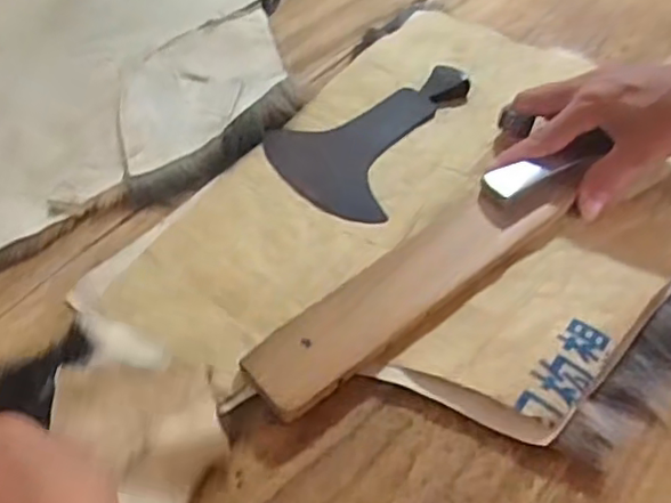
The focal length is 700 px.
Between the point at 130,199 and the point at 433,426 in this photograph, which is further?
the point at 130,199

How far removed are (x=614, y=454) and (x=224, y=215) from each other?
0.264 meters

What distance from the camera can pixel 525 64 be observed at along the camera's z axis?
566 mm

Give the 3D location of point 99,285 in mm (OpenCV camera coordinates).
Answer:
(-150, 22, 435)

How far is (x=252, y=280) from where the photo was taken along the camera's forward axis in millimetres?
437

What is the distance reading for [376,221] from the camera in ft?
1.545

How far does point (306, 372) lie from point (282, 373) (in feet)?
0.043

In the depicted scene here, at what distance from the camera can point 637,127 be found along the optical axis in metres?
0.437

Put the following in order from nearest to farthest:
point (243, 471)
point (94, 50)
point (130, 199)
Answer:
point (243, 471) < point (130, 199) < point (94, 50)

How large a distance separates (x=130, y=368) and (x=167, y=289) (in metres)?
0.072

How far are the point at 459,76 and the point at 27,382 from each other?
0.377m

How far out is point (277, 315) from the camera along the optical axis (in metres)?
0.420

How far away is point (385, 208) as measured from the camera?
47.4 cm

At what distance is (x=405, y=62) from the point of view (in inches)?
22.13

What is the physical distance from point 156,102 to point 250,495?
0.320m

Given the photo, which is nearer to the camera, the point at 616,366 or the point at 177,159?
the point at 616,366

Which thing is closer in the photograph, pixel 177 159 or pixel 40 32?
pixel 177 159

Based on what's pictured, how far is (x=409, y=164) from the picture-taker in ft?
1.638

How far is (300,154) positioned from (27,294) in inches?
8.39

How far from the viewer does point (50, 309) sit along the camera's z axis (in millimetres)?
439

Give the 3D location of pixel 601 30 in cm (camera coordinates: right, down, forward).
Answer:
(22.1, -18.7, 61.4)

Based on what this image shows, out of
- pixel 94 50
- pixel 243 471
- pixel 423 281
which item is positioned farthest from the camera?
pixel 94 50

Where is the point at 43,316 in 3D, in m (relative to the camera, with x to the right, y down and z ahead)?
(-0.187, 0.042, 0.436)
